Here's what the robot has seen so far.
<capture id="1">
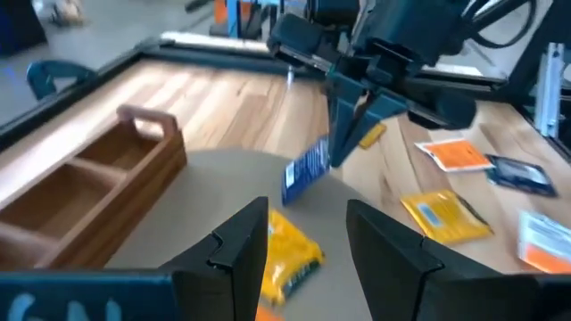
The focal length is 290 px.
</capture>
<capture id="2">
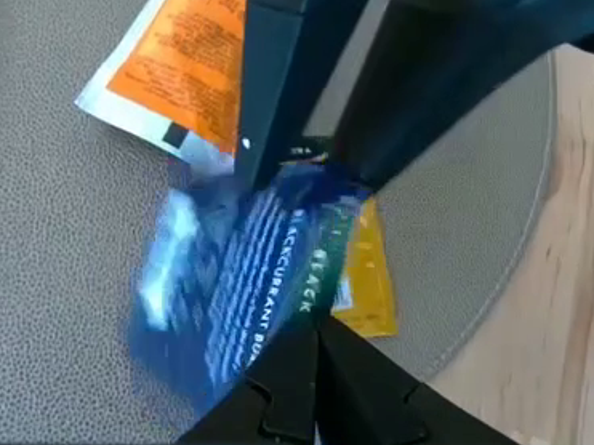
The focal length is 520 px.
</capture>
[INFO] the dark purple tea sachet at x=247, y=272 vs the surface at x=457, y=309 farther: the surface at x=457, y=309
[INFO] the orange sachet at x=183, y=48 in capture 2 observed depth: 19 cm
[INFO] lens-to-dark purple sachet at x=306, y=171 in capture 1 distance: 29 cm
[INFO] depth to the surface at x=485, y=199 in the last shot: 22 cm
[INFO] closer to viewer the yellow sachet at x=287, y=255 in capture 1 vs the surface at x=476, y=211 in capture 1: the yellow sachet at x=287, y=255 in capture 1
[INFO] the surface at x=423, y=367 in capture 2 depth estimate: 19 cm
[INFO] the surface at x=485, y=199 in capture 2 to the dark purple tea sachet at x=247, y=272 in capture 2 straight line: 15 cm
